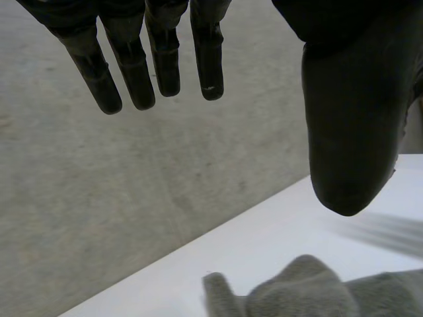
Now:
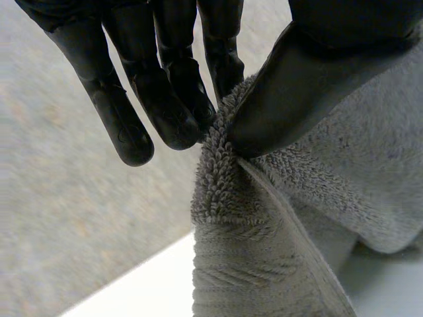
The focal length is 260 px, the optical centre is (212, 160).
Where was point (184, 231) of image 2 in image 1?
[145, 260]
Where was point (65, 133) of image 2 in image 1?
[16, 145]
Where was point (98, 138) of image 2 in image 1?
[56, 153]
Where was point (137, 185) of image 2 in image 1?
[97, 208]
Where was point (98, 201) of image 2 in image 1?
[49, 223]
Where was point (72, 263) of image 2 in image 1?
[9, 293]
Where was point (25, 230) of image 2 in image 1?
out of view
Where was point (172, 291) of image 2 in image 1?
out of view
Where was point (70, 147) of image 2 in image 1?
[21, 161]
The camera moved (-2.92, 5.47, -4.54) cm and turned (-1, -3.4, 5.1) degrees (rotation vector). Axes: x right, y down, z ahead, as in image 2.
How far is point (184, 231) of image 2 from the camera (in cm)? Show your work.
Match in image 1: (145, 260)
Lens distortion: small
With the camera's turn undone = (145, 260) rotated by (1, 3.4, -5.1) degrees = (170, 258)
Shift in y = 258 - 231 = 27 px
Pixels from centre = 258 - 160 = 98 px
Depth = (focal length × move down - pixels from centre × move ahead) / shift = (260 × 5.47 - 98 × (-4.54)) / 27 = (1422.2 - (-444.92)) / 27 = 1867.12 / 27 = 69.2 cm
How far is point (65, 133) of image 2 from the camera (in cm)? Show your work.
Match in image 1: (16, 145)
Lens distortion: small
With the camera's turn undone = (16, 145) rotated by (1, 3.4, -5.1) degrees = (38, 157)
Shift in x = 38 - 65 = -27 px
Pixels from centre = 38 - 212 = -174 px
Depth = (focal length × move right - pixels from centre × move ahead) / shift = (260 × (-2.92) - (-174) × (-4.54)) / (-27) = (-759.2 - 789.96) / (-27) = -1549.16 / (-27) = 57.4 cm
